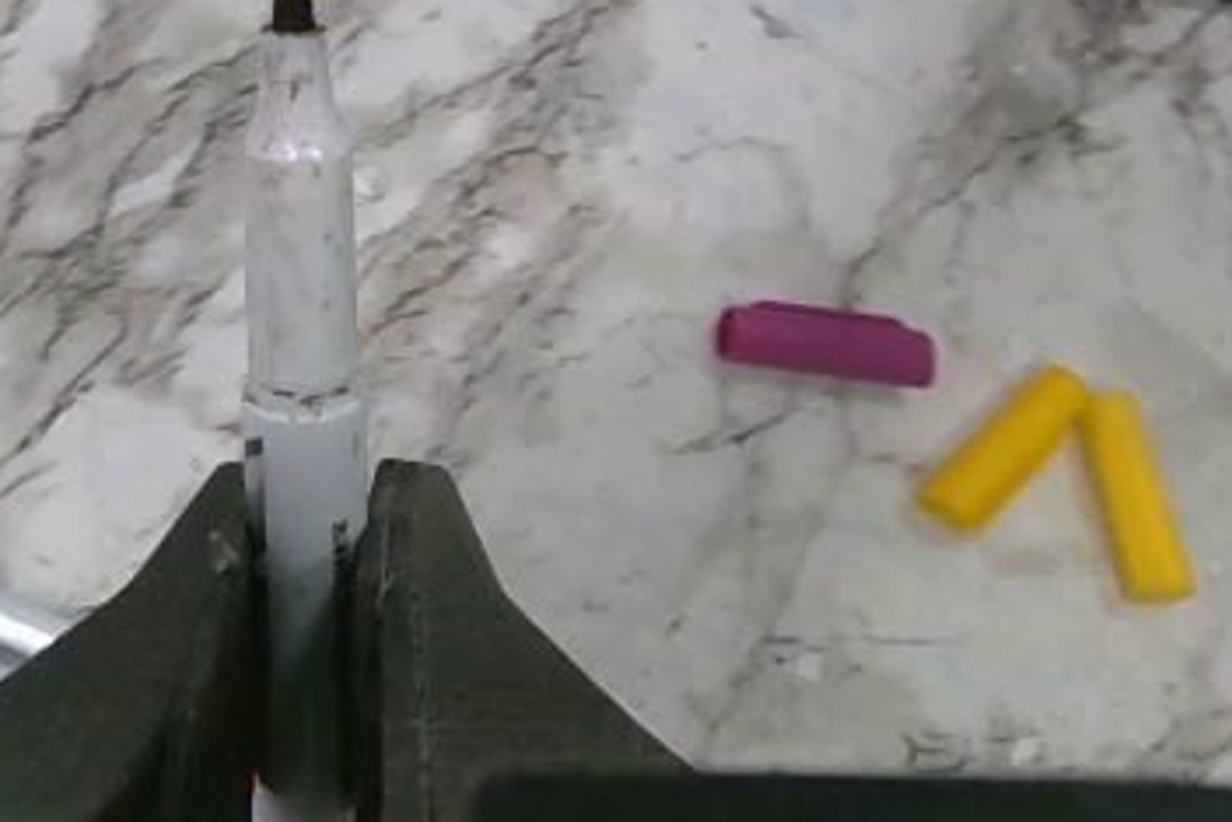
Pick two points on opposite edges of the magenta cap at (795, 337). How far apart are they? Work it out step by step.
Real size: about 4.5 cm
Edges: (714, 326), (936, 358)
Size in the image = sqrt((936 - 714)^2 + (358 - 326)^2) = 224 px
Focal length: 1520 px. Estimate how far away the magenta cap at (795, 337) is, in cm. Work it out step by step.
Depth = focal length * real size / size in the image = 1520 * 4.5 / 224 = 30.5 cm
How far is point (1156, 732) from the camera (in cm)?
29.1
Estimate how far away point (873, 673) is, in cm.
28.2
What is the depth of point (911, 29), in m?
0.325
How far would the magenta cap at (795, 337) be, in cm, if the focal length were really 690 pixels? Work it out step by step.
Depth = focal length * real size / size in the image = 690 * 4.5 / 224 = 13.9 cm
